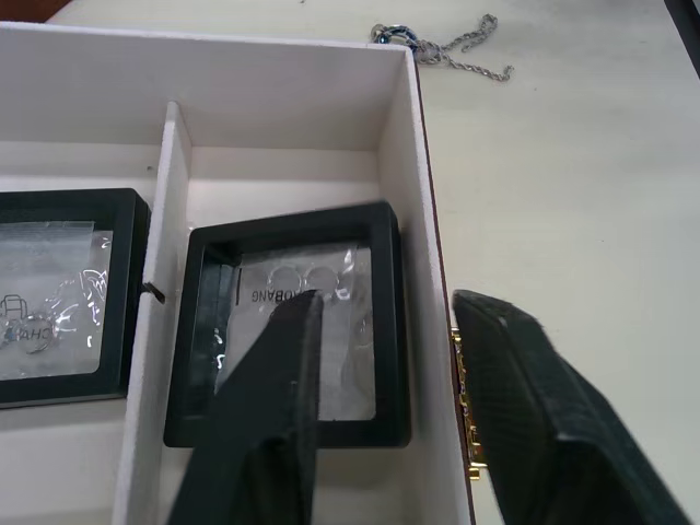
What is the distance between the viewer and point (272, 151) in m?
0.176

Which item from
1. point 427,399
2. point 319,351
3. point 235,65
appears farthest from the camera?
point 235,65

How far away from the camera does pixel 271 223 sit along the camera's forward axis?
0.143 meters

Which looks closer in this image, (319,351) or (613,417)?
(613,417)

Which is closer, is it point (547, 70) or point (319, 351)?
point (319, 351)

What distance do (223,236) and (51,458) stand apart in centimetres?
8.3

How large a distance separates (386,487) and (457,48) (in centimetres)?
20.4

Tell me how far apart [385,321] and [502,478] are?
5.4 cm

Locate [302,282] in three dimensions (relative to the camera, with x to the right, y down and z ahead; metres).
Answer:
(-0.016, 0.007, 0.143)

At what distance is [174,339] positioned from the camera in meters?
0.143

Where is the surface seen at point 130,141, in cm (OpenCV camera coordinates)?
(-8.6, -4.6, 16.8)

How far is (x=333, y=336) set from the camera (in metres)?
0.131

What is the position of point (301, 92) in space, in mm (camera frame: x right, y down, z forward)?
(-18, -60, 154)

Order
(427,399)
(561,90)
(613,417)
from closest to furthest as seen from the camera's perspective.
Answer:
(613,417), (427,399), (561,90)

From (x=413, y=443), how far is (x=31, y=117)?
0.576 feet

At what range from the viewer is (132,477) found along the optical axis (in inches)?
4.11

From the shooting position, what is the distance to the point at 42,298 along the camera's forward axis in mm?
137

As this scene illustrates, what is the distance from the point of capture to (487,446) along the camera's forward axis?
0.080 m

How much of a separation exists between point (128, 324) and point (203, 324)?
0.072 ft

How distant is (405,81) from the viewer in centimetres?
13.7

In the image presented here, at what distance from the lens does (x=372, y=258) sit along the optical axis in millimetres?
128

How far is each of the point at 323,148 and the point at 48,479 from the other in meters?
0.145

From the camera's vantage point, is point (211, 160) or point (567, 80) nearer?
point (211, 160)
